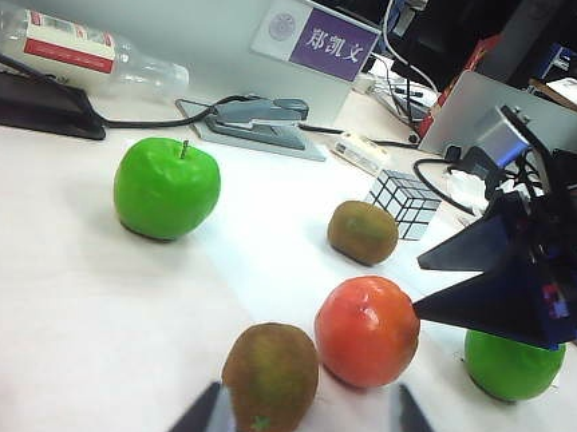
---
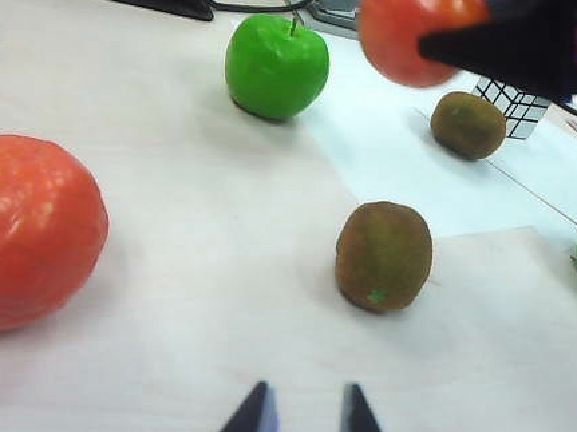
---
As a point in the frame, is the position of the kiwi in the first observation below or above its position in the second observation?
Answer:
below
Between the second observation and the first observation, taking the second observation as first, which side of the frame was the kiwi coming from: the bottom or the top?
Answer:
the top
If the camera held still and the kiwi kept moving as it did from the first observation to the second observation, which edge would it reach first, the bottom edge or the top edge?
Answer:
the top edge
